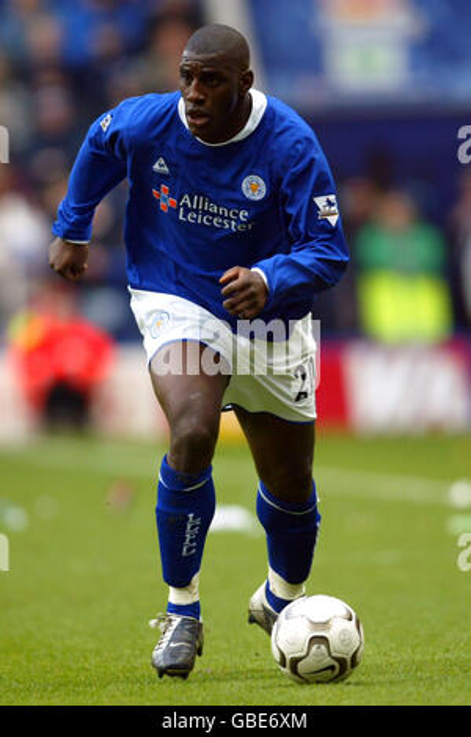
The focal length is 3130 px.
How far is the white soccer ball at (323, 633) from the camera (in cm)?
1030.5
